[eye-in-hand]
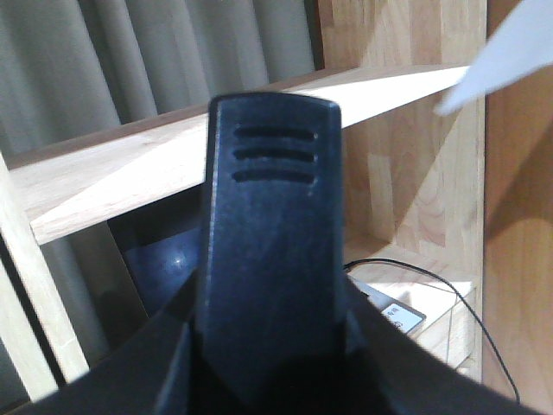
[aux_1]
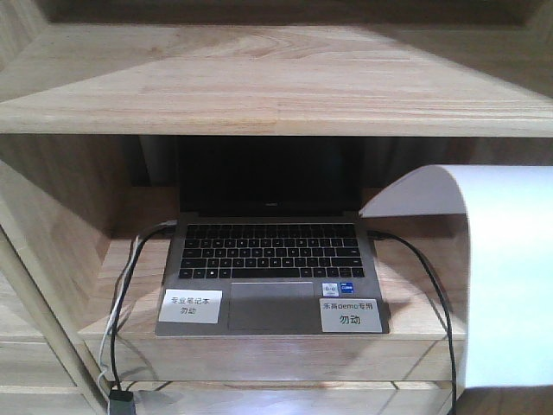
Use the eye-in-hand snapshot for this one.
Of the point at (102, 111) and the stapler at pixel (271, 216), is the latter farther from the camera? no
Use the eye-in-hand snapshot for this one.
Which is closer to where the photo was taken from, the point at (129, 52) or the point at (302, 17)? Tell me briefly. That would be the point at (129, 52).
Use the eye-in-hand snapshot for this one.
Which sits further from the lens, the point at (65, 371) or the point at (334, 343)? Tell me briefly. My answer is the point at (65, 371).
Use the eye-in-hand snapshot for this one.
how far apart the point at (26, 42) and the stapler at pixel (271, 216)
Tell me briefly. roughly 65.7 centimetres
